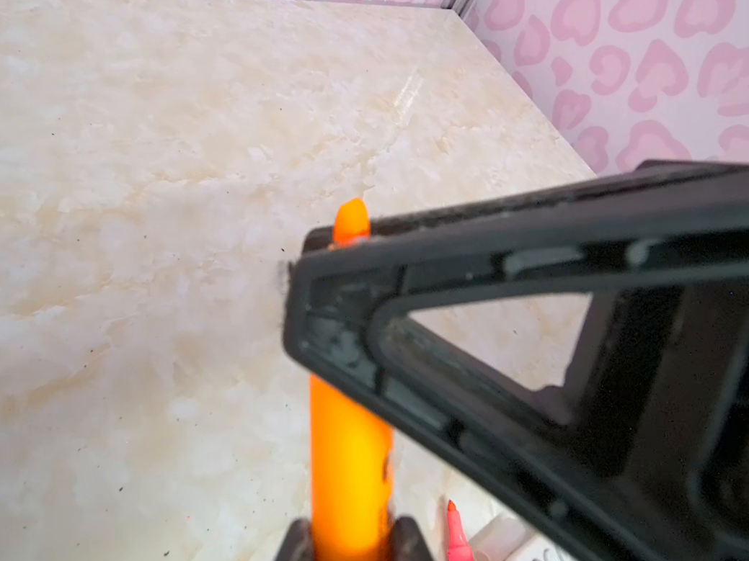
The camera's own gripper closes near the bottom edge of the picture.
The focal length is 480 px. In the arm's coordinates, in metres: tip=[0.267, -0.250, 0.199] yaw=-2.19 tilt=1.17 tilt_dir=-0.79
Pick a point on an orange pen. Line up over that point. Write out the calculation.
Orange pen: at (351, 438)
Where the gripper would land: (346, 548)
Offset right in the picture ≈ -0.009 m
Offset up in the picture ≈ 0.009 m
Picture right, in the arm's axes = (cos(yaw), sin(yaw)) = (cos(-2.19), sin(-2.19)) = (-0.580, -0.814)
Picture up, in the arm's axes = (-sin(yaw), cos(yaw)) = (0.814, -0.580)
Move = offset right × picture right + offset up × picture up = -0.009 × (-0.580, -0.814) + 0.009 × (0.814, -0.580) = (0.013, 0.002) m
New position = tip + move = (0.267, -0.250) + (0.013, 0.002) = (0.280, -0.248) m
Distance to move = √(0.013² + 0.002²) = 0.013 m
Lined up before the move (within 0.02 m)? 0.013 < 0.02, so yes
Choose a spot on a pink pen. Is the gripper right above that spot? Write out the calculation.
Pink pen: at (462, 555)
Where the gripper would land: (346, 548)
Offset right in the picture ≈ 0.149 m
Offset up in the picture ≈ 0.036 m
Picture right, in the arm's axes = (cos(yaw), sin(yaw)) = (cos(-2.19), sin(-2.19)) = (-0.580, -0.814)
Picture up, in the arm's axes = (-sin(yaw), cos(yaw)) = (0.814, -0.580)
Move = offset right × picture right + offset up × picture up = 0.149 × (-0.580, -0.814) + 0.036 × (0.814, -0.580) = (-0.057, -0.142) m
New position = tip + move = (0.267, -0.250) + (-0.057, -0.142) = (0.210, -0.392) m
Distance to move = √((-0.057)² + (-0.142)²) = 0.153 m
Lined up (within 0.02 m)? 0.153 ≥ 0.02, so no
